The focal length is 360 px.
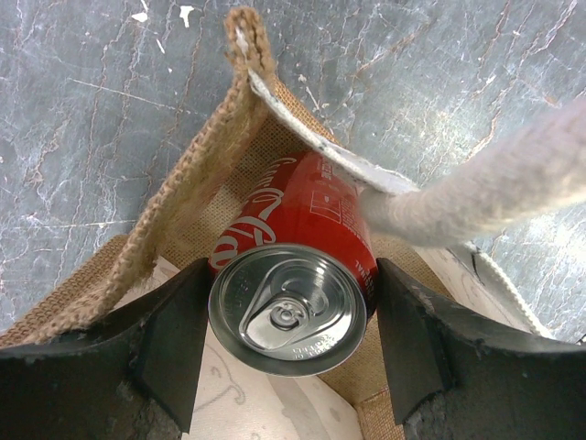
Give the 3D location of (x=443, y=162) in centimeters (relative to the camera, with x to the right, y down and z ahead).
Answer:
(9.1, -3.5, 22.3)

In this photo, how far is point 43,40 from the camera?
0.644 ft

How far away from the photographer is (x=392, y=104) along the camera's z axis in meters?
0.212

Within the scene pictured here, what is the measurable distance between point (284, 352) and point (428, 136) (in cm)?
15.8

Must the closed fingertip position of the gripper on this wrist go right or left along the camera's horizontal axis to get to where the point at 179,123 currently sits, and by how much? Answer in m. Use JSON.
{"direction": "left", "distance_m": 0.069}

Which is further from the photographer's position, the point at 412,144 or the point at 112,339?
the point at 412,144

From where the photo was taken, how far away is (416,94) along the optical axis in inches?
8.28

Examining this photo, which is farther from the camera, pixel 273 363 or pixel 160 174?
pixel 160 174

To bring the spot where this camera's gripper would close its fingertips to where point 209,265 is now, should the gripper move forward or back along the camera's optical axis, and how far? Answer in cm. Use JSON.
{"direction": "back", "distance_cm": 2.1}

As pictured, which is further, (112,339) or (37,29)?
(37,29)

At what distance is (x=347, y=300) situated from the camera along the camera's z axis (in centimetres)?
11.9

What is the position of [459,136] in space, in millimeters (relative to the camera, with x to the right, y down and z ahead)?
(99, -51, 218)

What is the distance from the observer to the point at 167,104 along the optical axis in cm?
20.8

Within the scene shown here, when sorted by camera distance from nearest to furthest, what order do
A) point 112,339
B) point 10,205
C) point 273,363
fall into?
point 112,339 → point 273,363 → point 10,205

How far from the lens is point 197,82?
8.07 inches

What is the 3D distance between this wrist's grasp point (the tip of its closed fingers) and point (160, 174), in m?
0.119

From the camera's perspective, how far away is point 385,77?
207 millimetres

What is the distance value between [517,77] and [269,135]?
15.0cm

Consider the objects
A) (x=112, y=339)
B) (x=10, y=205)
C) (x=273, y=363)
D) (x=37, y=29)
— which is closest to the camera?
(x=112, y=339)

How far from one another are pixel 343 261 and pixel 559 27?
0.655 feet

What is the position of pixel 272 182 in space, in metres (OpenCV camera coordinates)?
(-0.012, -0.016, 0.158)

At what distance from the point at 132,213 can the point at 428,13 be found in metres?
0.212

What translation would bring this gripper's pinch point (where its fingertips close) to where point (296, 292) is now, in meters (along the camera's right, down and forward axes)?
(0.002, 0.005, -0.029)

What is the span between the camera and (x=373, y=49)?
202 mm

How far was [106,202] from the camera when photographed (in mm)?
225

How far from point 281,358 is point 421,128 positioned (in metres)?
0.159

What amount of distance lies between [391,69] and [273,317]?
0.523 ft
